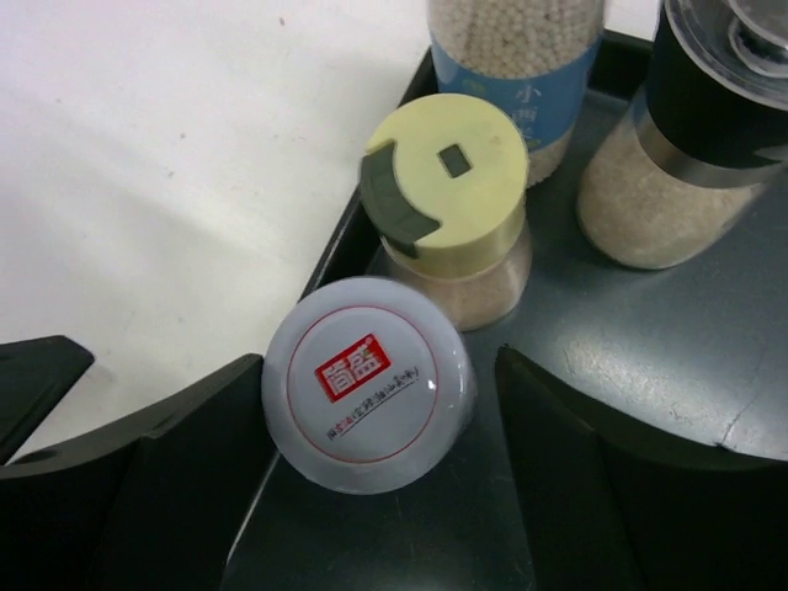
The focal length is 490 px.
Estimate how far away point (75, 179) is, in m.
0.29
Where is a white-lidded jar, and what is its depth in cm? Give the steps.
Pixel: (371, 381)
Edges: (289, 461), (439, 311)
Size in pixels = sqrt((439 - 289)^2 + (461 - 311)^2) = 212 px
Real size ≈ 6.0 cm
Depth = focal length * real size / size in pixels = 490 * 6.0 / 212 = 13.9 cm
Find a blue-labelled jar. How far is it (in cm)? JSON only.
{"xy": [518, 54], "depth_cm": 14.2}
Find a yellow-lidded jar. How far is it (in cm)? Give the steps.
Pixel: (445, 165)
Edges: (368, 215), (523, 209)
Size in pixels = sqrt((523 - 368)^2 + (215 - 209)^2) = 155 px
Real size ≈ 4.2 cm
Depth = focal length * real size / size in pixels = 490 * 4.2 / 155 = 13.3 cm
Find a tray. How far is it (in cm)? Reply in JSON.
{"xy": [682, 345], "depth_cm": 21.0}
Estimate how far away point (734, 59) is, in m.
0.10
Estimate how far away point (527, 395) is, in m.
0.11
